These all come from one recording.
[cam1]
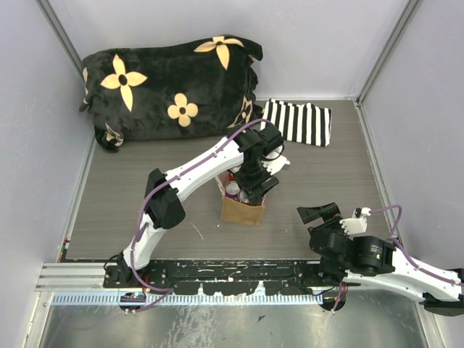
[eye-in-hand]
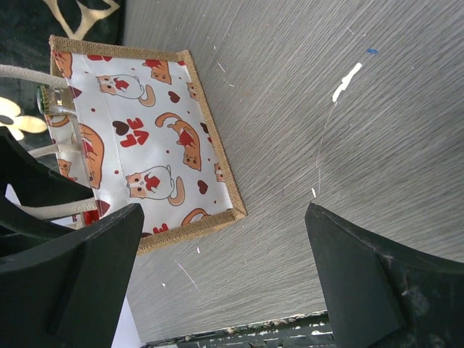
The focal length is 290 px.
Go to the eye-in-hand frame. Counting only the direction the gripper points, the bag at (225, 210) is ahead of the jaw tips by 91 millimetres.
